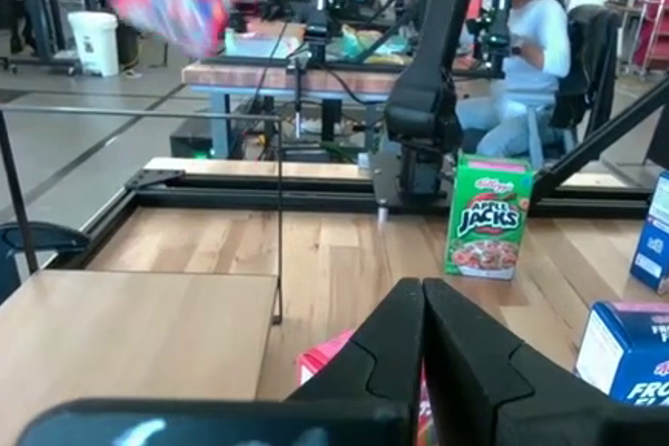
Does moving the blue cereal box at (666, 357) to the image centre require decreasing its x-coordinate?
yes

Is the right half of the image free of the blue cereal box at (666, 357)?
no

